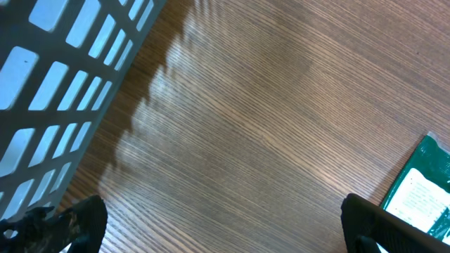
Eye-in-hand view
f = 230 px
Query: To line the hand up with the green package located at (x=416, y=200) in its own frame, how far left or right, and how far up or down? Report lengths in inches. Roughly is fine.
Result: 8 inches to the right / 4 inches down.
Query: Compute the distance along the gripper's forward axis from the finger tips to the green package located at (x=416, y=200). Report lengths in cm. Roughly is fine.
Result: 11 centimeters.
